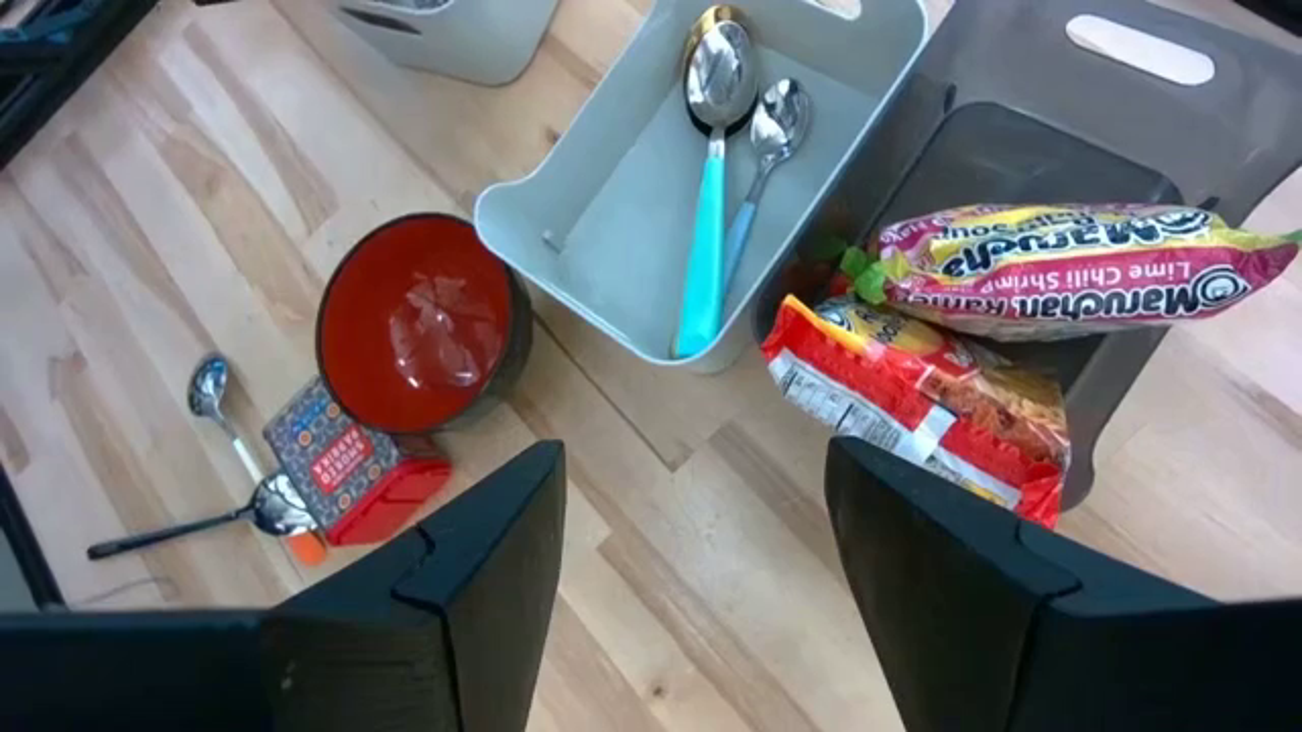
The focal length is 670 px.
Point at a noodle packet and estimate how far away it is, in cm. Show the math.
Pixel: (1058, 257)
Edges: (1087, 204), (1087, 334)
Apparent size = 334 - 204 = 130 px
Real size ≈ 4.9 cm
Distance from the camera = focal length * real size / apparent size = 670 * 4.9 / 130 = 25.3 cm
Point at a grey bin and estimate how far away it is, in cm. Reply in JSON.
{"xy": [1160, 112], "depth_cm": 29.9}
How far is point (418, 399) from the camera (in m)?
0.342
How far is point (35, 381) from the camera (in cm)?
48.6
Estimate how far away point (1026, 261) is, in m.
0.236
